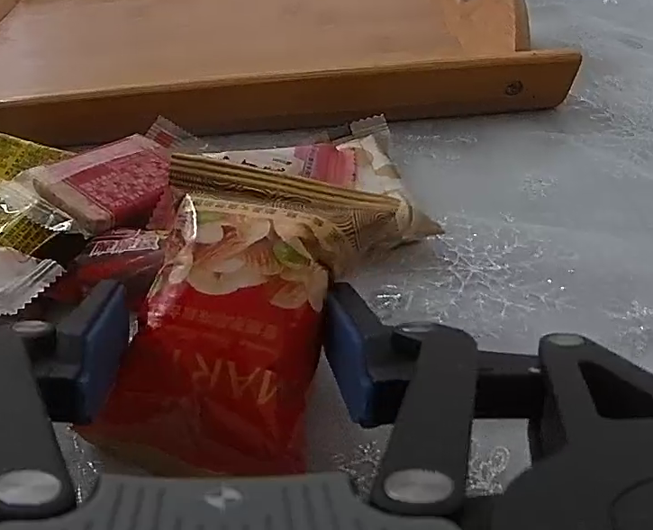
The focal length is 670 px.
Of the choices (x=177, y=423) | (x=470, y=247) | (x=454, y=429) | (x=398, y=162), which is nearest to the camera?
(x=454, y=429)

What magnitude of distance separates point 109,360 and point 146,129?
18.5 centimetres

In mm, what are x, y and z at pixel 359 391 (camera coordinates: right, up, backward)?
(5, -20, -103)

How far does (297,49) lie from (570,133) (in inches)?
5.73

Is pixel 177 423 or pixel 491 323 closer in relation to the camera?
pixel 177 423

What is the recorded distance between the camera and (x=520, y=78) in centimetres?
26.7

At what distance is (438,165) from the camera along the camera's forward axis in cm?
25.0

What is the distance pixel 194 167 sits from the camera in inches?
6.53

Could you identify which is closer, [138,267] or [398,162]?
[138,267]

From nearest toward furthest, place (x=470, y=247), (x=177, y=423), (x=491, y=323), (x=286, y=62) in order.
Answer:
(x=177, y=423) < (x=491, y=323) < (x=470, y=247) < (x=286, y=62)

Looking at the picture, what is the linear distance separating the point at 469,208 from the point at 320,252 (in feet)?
0.32

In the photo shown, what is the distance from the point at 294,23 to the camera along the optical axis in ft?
1.15

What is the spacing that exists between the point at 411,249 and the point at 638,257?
74 millimetres

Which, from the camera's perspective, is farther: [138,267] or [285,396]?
[138,267]

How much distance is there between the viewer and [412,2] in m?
0.36

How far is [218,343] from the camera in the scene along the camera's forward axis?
12.5 cm

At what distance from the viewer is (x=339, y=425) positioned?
6.49 inches

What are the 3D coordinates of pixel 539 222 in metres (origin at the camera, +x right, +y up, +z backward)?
(0.071, 0.012, -0.218)

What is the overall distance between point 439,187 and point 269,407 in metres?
0.14

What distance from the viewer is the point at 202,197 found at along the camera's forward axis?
156 millimetres

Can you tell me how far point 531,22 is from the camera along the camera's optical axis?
34.0cm

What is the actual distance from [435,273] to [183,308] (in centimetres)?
9.7

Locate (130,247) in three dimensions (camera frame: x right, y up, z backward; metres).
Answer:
(-0.060, 0.004, -0.200)
